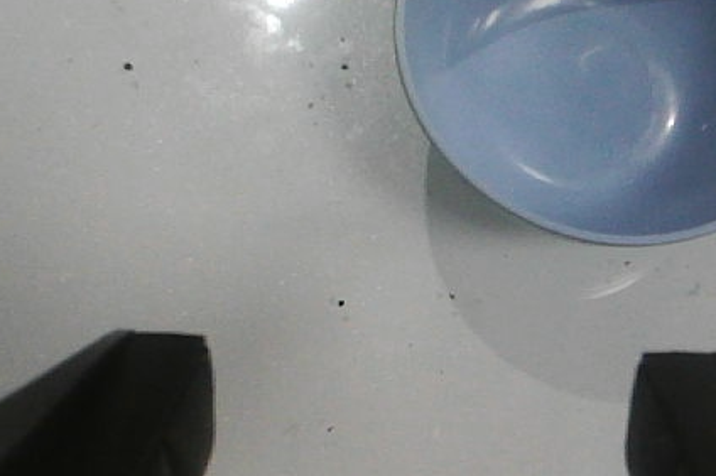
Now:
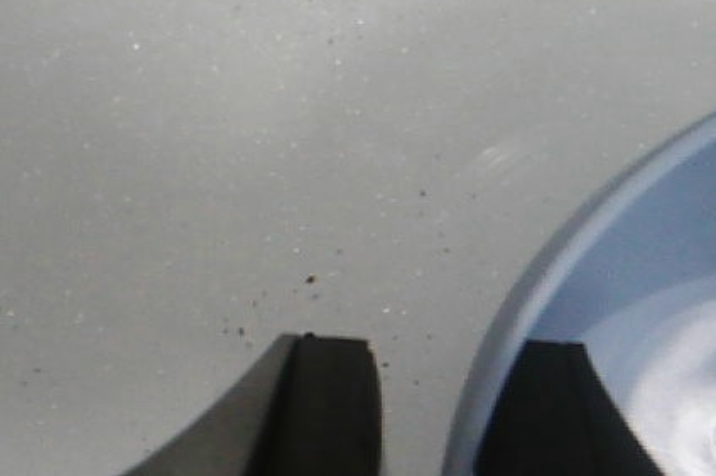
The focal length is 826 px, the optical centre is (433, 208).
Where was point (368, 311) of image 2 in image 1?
[372, 49]
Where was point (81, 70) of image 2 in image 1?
out of view
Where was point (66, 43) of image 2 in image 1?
out of view
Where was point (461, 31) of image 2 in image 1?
out of view
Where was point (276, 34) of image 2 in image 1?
out of view
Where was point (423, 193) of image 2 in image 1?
out of view
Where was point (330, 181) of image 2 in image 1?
out of view
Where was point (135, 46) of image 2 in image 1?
out of view
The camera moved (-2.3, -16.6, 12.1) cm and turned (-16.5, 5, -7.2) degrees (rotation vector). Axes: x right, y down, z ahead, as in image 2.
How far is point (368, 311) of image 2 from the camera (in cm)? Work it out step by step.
Match in image 1: (372, 49)
Lens distortion: small
Without the rotation = (372, 49) rotated by (16.5, -5, 7.2) degrees = (327, -235)
Parallax in y = -235 - 311 = -546 px
Pixels from centre = -235 - 208 = -443 px
Depth = (focal length * move down - pixels from centre * move ahead) / parallax = (826 * (-16.6) - (-443) * 12.1) / (-546) = (-13711.6 - (-5360.3)) / (-546) = -8351.3 / (-546) = 15.3 cm
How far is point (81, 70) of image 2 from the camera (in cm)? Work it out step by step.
Match in image 1: out of view, so can't triangulate
Estimated depth ≈ 14.4 cm
